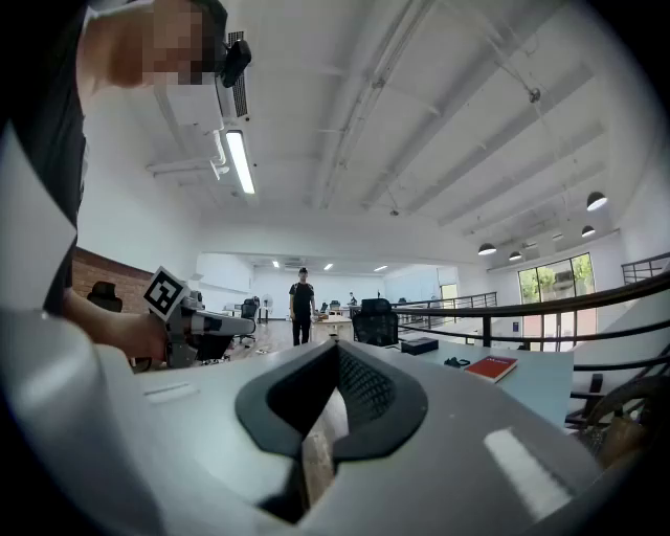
The surface at (x=424, y=170) appears at a camera distance of 2.9 m.
From where the picture was taken, the surface at (x=375, y=242) is about 4.1 m away.
The depth of the surface at (x=354, y=283) is 5.8 m.
As far as I can tell, the surface at (x=403, y=289) is 5.7 m from the camera.
Checking the surface at (x=294, y=236) against the surface at (x=293, y=292), the one with less depth is the surface at (x=293, y=292).
The depth of the surface at (x=315, y=190) is 3.2 m.
